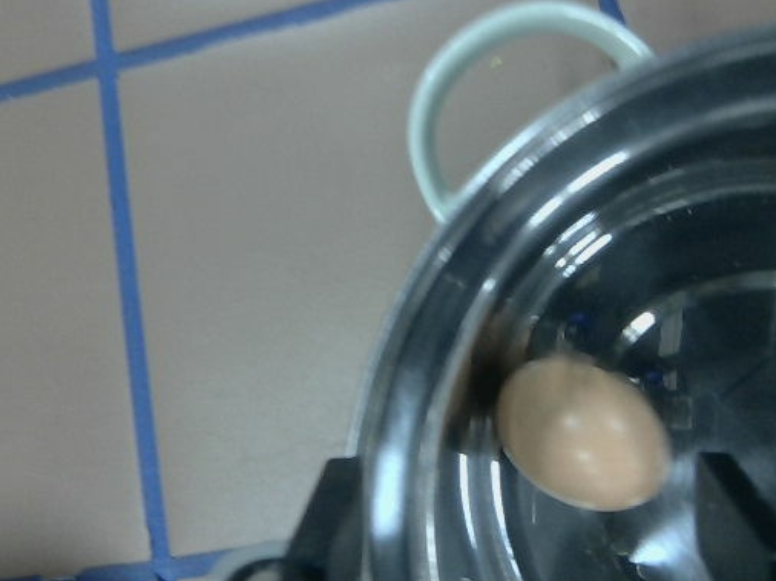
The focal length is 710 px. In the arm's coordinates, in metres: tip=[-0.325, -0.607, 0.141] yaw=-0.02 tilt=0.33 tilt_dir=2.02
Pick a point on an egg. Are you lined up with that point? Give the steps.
Egg: pixel (580, 431)
Going straight down, the gripper lands at: (543, 453)
Error right in the picture ≈ 0.012 m
Error up in the picture ≈ 0.006 m
Picture right, in the arm's axes = (cos(yaw), sin(yaw)) = (cos(-0.02), sin(-0.02)) = (1.000, -0.020)
Picture up, in the arm's axes = (-sin(yaw), cos(yaw)) = (0.020, 1.000)
Move = error right × picture right + error up × picture up = 0.012 × (1.000, -0.020) + 0.006 × (0.020, 1.000) = (0.012, 0.006) m
Target = tip + move = (-0.325, -0.607) + (0.012, 0.006) = (-0.313, -0.601) m
Length of the move = √(0.012² + 0.006²) = 0.013 m
Lined up (within 0.02 m)? 0.013 < 0.02, so yes
